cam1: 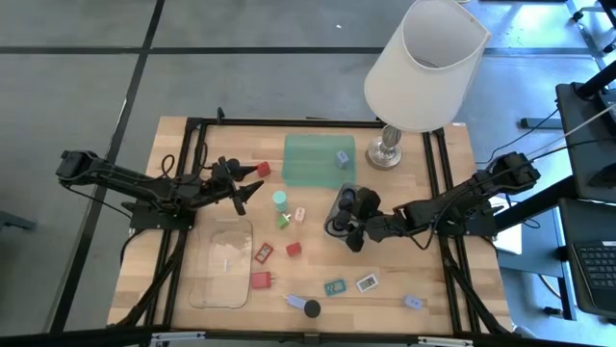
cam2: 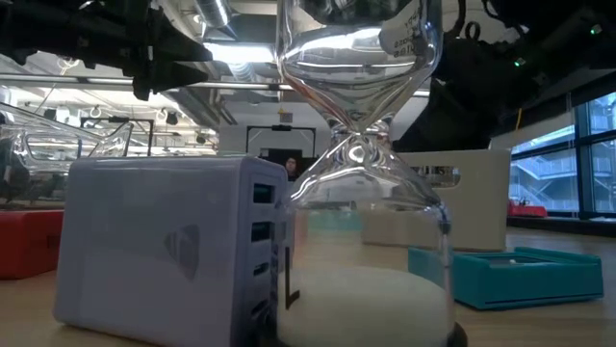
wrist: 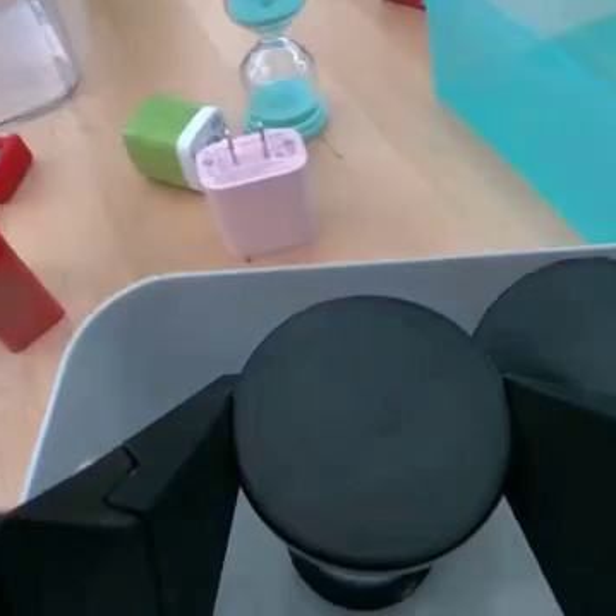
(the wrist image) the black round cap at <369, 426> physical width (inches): 1.6
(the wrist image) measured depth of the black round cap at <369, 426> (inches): 3.3
